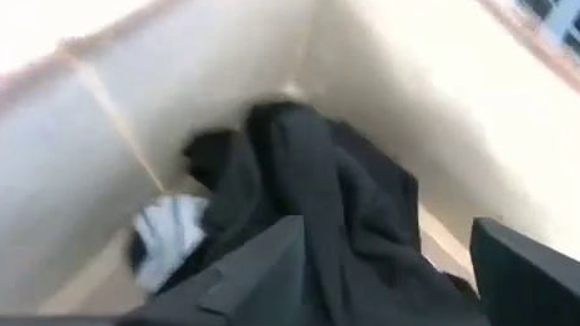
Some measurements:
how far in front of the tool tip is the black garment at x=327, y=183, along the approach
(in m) Close to 0.06 m.
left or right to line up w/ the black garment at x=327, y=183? Left, no doubt.
